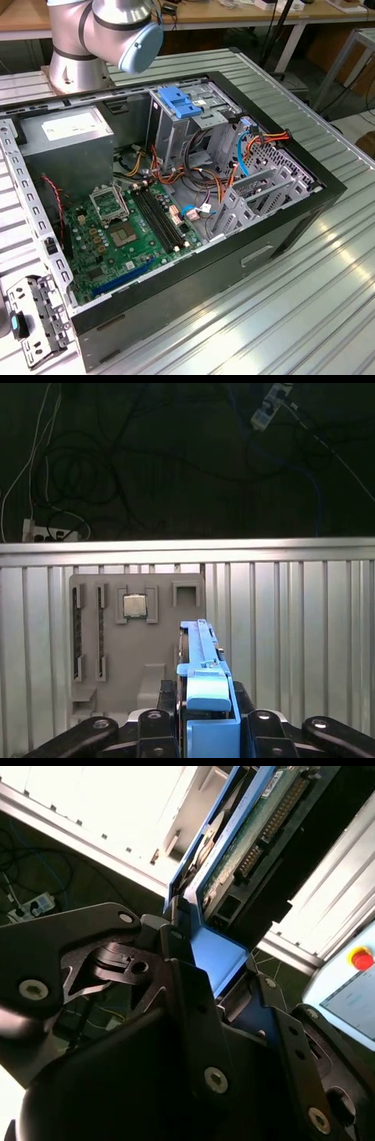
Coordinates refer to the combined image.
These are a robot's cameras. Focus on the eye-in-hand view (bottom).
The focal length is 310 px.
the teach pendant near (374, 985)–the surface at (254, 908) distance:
19.6 in.
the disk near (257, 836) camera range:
4.9 in.
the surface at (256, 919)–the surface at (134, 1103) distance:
3.6 in.
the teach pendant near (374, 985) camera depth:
20.8 in.
